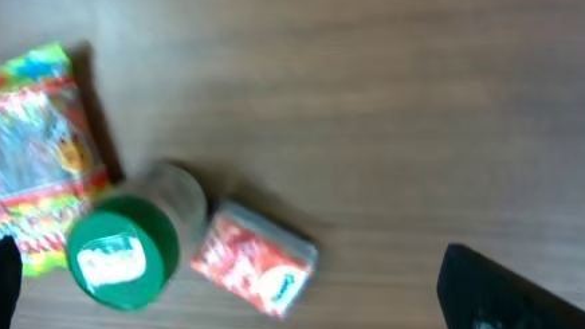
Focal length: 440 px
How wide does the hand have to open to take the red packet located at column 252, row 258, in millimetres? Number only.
70

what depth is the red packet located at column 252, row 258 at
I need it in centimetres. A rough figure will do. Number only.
28

